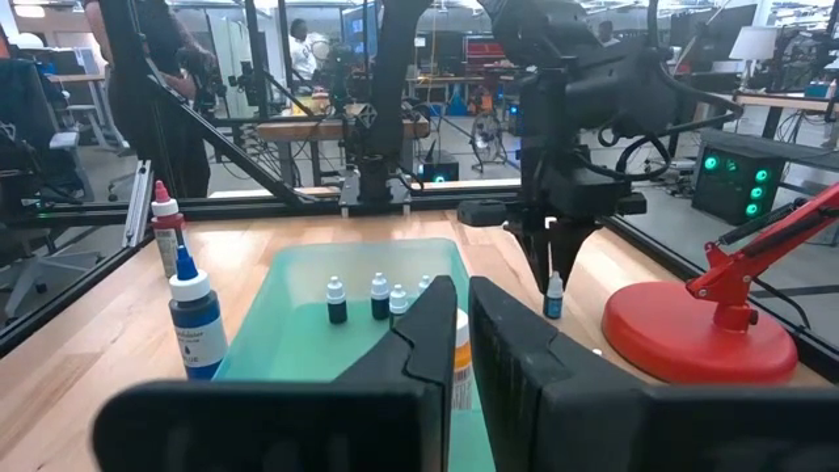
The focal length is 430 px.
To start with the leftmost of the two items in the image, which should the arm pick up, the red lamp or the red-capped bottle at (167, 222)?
the red-capped bottle
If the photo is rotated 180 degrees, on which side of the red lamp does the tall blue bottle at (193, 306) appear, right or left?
right
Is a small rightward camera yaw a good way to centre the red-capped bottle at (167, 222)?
no
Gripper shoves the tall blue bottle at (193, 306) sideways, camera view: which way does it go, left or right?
left
